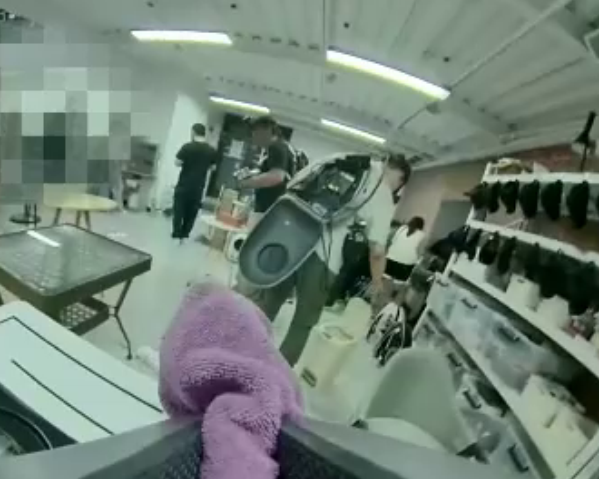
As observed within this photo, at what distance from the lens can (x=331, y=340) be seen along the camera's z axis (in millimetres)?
1619

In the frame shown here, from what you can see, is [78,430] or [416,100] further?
[416,100]

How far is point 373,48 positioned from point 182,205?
3043 millimetres

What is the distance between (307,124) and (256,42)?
6.767 ft

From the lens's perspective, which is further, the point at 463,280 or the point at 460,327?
the point at 463,280

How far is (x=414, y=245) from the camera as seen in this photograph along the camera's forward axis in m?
3.288

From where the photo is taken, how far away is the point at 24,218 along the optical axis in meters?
2.448

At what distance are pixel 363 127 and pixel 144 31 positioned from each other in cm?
389.6

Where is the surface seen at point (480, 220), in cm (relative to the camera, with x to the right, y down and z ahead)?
(171.2, -21.5, 248.8)

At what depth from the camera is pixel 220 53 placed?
3.833m

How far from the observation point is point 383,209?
148.0 centimetres

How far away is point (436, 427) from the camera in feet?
2.750

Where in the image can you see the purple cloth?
(224, 409)

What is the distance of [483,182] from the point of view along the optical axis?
8.063 ft

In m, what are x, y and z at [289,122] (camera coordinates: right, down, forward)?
(-0.142, -2.271, 5.250)

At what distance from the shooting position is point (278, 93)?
5127mm

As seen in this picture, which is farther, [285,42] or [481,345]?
[285,42]

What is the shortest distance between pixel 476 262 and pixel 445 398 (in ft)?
5.624
